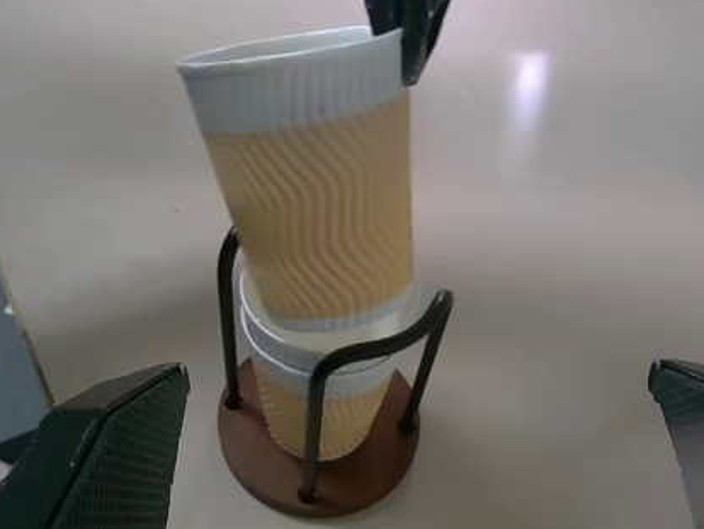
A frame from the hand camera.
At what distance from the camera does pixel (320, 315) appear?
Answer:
23.8cm
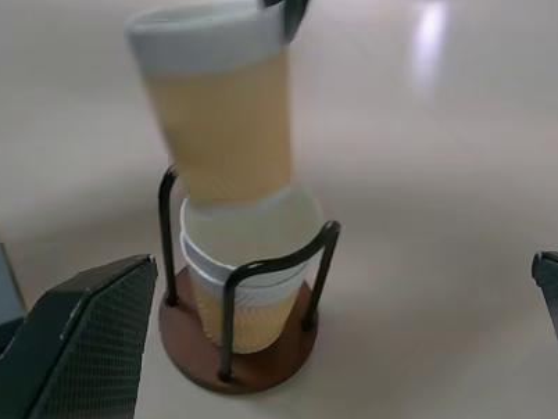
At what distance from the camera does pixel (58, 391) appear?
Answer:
6.4cm
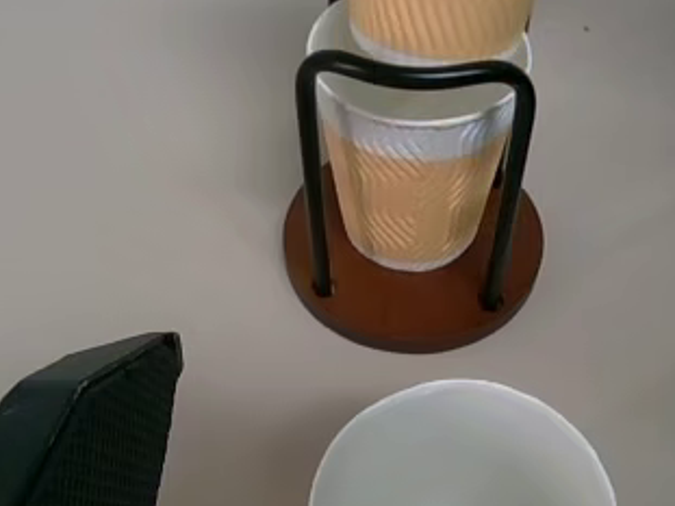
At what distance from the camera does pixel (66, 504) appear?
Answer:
7.0cm
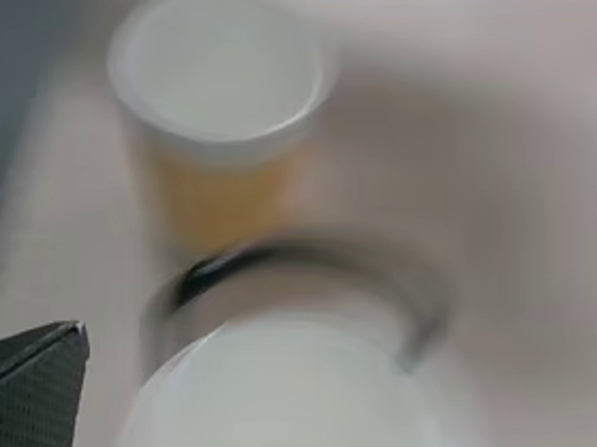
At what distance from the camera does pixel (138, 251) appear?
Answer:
32.7cm
